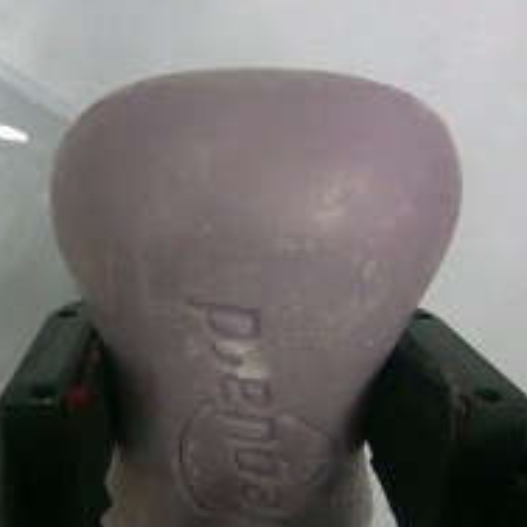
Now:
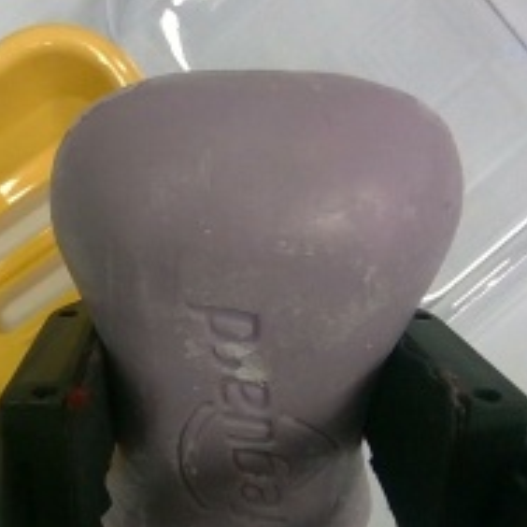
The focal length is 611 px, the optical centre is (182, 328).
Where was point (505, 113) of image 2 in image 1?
[4, 161]
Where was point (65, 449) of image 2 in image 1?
on the gripper
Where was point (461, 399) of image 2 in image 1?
on the gripper
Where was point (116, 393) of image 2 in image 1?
on the gripper
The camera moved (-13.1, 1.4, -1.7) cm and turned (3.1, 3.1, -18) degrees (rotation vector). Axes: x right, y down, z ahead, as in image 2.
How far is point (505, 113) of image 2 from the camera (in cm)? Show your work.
Match in image 1: (4, 161)
Lens distortion: small
With the camera's turn undone = (4, 161) rotated by (-3.1, -3.1, 18) degrees = (27, 142)
Shift in x = 27 - 505 = -478 px
Pixels from centre = 27 - 182 = -155 px
Depth = (focal length · move right - pixels from centre · move ahead) / shift = (611 · (-13.1) - (-155) · (-1.7)) / (-478) = (-8004.1 - 263.5) / (-478) = -8267.6 / (-478) = 17.3 cm
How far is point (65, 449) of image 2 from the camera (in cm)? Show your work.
Match in image 1: it moves with the camera, so can't triangulate
Estimated depth ≈ 7.2 cm
